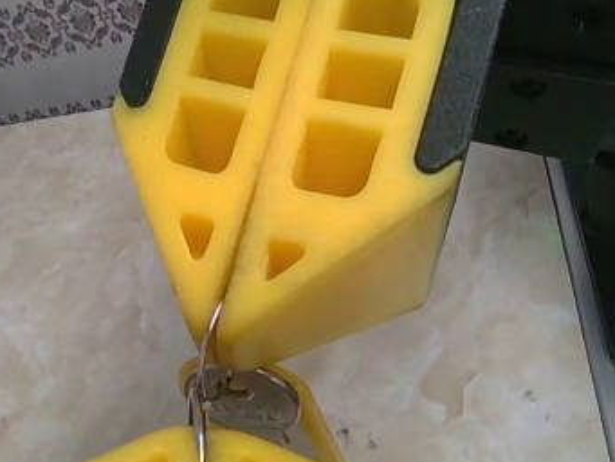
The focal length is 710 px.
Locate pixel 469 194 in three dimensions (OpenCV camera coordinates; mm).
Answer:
(112, -26, 519)

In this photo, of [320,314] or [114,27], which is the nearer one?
[320,314]

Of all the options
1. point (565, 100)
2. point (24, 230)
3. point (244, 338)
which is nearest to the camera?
point (244, 338)

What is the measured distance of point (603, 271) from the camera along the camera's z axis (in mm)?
432

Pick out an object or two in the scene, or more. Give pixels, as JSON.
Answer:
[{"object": "key", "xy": [257, 403]}]

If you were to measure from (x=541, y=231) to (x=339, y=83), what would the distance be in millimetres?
402

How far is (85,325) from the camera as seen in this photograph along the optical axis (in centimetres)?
50.6

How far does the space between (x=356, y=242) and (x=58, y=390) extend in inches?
16.80

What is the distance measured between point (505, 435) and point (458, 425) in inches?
0.92

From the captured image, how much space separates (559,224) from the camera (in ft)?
1.578

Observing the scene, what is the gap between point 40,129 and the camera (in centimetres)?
74.2

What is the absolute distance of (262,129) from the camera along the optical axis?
99 mm

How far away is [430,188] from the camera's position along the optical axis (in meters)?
0.094

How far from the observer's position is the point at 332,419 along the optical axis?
411 mm

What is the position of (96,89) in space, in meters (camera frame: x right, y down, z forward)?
(-0.250, -0.168, 0.814)

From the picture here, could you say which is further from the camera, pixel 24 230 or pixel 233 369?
pixel 24 230

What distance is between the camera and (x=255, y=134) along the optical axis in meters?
0.099
